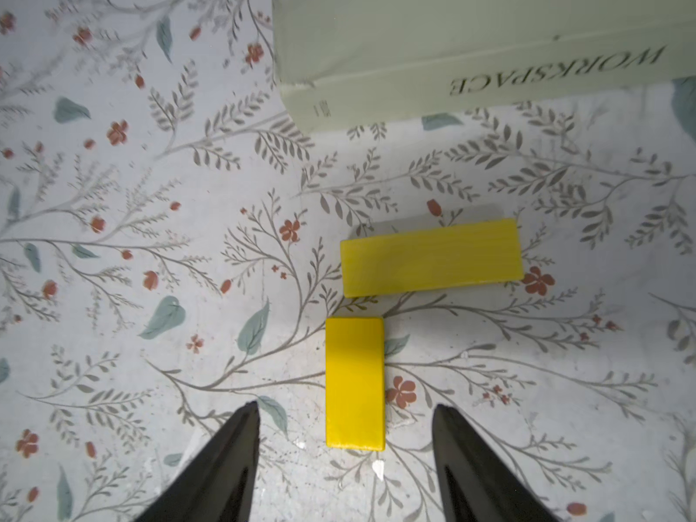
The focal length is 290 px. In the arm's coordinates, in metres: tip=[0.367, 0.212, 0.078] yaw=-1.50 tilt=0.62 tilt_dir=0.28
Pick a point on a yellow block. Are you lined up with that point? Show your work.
Yellow block: at (355, 336)
Going straight down, the gripper lands at: (367, 380)
Gap right in the image ≈ -0.006 m
Gap up in the image ≈ 0.019 m
Image right, in the arm's axes = (cos(yaw), sin(yaw)) = (cos(-1.50), sin(-1.50)) = (0.071, -0.997)
Image up, in the arm's axes = (-sin(yaw), cos(yaw)) = (0.997, 0.071)
Move = gap right * image right + gap up * image up = -0.006 * (0.071, -0.997) + 0.019 * (0.997, 0.071) = (0.019, 0.007) m
New position = tip + move = (0.367, 0.212) + (0.019, 0.007) = (0.386, 0.219) m
Distance to move = sqrt(0.019^2 + 0.007^2) = 0.02025 m
Lined up (within 0.02 m)? 0.02025 >= 0.02, so no
